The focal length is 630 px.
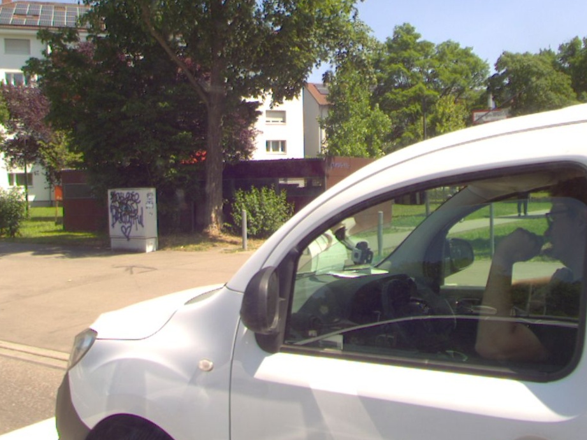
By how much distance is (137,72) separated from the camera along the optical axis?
1489cm

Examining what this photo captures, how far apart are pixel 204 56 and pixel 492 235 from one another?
14.3 metres

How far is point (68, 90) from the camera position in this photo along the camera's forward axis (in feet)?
51.7

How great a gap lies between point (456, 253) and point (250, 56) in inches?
532

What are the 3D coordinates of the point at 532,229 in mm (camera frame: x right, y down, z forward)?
(646, 23, 1724)

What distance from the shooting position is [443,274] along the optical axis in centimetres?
337

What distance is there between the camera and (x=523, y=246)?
1.81m

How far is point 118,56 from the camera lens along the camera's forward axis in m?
16.9

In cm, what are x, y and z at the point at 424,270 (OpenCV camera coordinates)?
(69, 25, 333)

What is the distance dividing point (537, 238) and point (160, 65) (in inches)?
566

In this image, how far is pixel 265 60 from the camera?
15193mm

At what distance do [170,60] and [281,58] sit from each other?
3386 mm

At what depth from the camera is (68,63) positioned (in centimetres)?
1596

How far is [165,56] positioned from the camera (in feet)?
51.0

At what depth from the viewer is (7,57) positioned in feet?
164

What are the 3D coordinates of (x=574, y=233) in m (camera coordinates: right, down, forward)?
(0.83, 0.04, 1.89)
